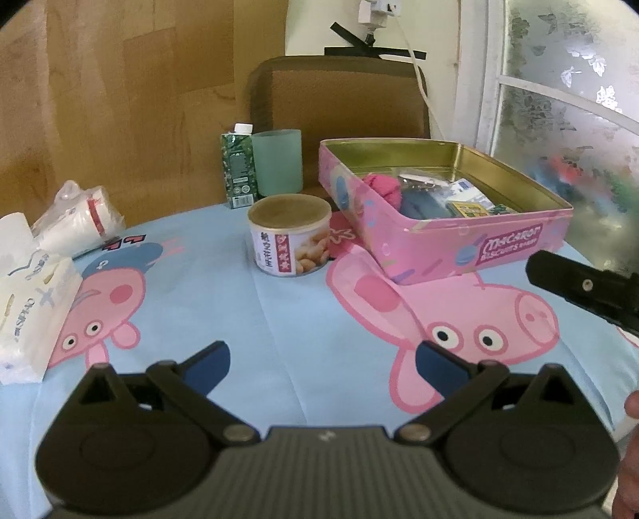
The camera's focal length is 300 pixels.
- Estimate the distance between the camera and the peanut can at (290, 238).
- 26.3 centimetres
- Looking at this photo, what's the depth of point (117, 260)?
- 31.3 centimetres
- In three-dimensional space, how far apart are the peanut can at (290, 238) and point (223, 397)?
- 14.7 centimetres
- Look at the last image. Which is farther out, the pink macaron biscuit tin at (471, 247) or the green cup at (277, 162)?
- the green cup
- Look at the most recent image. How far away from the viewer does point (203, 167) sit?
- 44.6 centimetres
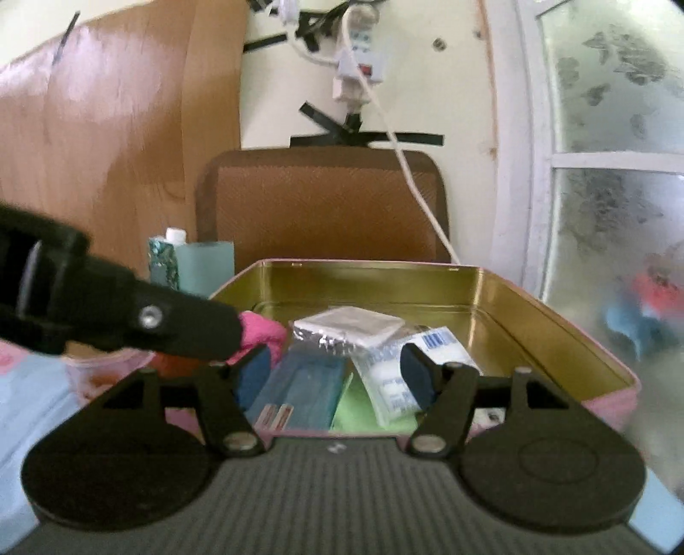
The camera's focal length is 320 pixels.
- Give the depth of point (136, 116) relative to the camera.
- 36.1 centimetres
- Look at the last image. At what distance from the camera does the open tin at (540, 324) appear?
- 25.2 centimetres
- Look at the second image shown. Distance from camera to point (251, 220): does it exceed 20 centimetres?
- yep
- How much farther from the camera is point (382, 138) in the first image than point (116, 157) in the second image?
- 10.1 centimetres
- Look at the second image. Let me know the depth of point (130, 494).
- 3.4 centimetres
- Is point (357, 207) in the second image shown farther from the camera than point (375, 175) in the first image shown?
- yep
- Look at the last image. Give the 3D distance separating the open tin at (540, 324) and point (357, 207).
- 26.8 centimetres
